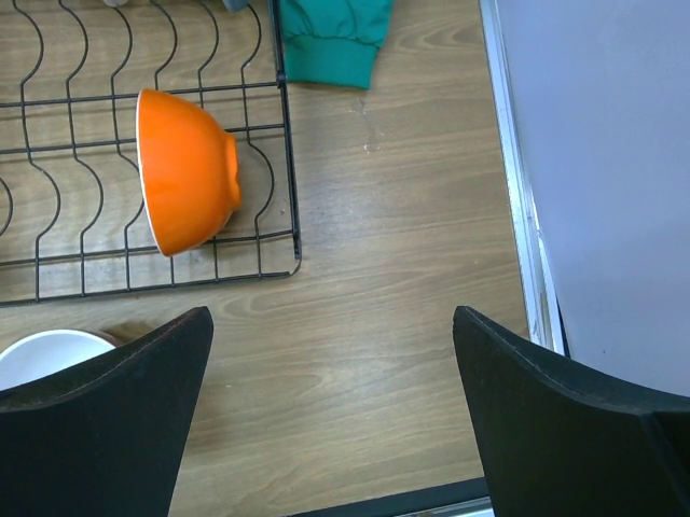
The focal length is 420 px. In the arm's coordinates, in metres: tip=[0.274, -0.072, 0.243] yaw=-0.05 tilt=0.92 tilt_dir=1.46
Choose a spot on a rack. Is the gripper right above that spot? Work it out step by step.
Rack: at (80, 58)
Going straight down, the gripper lands at: (320, 294)
Gap right in the picture ≈ -0.206 m
Gap up in the picture ≈ 0.206 m
Picture right, in the arm's axes = (cos(yaw), sin(yaw)) = (cos(-0.05), sin(-0.05)) = (0.999, -0.050)
Picture up, in the arm's axes = (-sin(yaw), cos(yaw)) = (0.050, 0.999)
Move = gap right · picture right + gap up · picture up = -0.206 · (0.999, -0.050) + 0.206 · (0.050, 0.999) = (-0.195, 0.216) m
Goal = tip + move = (0.274, -0.072) + (-0.195, 0.216) = (0.079, 0.144) m
Length of the move = √((-0.195)² + 0.216²) = 0.291 m
Lined up (within 0.02 m)? 0.291 ≥ 0.02, so no
